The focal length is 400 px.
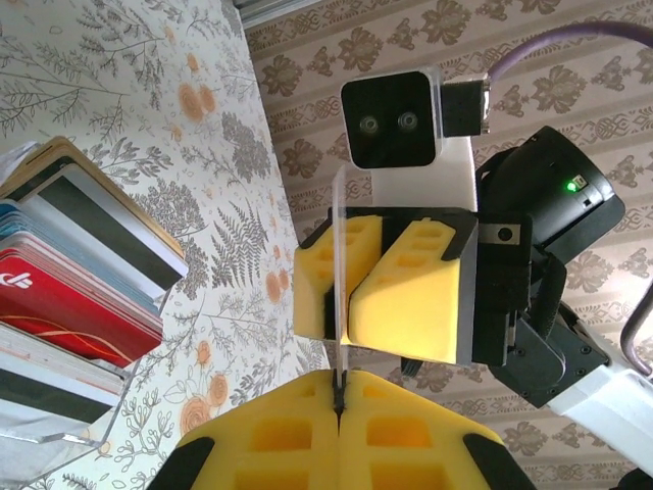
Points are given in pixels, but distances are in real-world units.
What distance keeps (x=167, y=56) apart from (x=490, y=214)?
355 mm

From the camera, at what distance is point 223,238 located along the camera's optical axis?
0.422 meters

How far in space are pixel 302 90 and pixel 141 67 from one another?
35.4cm

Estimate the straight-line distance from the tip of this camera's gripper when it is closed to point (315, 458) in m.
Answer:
0.038

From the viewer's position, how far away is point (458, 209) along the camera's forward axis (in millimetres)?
167

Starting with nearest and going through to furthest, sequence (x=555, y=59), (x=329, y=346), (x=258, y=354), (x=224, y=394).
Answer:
(x=224, y=394), (x=258, y=354), (x=555, y=59), (x=329, y=346)

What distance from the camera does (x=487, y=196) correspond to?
241 millimetres

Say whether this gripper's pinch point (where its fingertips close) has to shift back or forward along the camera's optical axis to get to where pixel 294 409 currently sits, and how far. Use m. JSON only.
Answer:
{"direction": "back", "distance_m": 0.023}

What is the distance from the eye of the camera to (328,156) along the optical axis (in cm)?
66.8

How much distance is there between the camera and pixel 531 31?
563mm

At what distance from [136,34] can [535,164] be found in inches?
13.48

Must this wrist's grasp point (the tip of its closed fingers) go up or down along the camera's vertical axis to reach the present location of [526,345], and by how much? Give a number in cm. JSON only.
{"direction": "down", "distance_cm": 2.6}

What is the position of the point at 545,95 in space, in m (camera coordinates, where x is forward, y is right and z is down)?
(0.567, 0.310, -0.216)

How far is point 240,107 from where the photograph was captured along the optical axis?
0.530 meters

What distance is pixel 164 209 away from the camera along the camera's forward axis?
338 millimetres

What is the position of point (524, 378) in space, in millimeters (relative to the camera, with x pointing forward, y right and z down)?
(247, 122, 83)

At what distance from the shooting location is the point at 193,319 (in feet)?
1.133

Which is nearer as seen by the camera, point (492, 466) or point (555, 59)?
point (492, 466)

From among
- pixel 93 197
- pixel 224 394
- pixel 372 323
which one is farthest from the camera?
pixel 224 394

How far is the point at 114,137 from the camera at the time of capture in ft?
0.977

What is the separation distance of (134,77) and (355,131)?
250 mm

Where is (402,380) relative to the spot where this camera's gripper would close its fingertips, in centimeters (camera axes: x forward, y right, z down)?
(59.9, 12.5, 20.1)

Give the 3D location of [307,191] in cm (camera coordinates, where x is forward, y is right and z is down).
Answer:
(68.6, -3.9, -9.3)

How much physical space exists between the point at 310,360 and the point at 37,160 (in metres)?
0.483

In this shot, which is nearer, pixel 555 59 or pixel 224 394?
pixel 224 394

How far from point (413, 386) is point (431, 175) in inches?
23.01

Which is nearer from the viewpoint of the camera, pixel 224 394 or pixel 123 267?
pixel 123 267
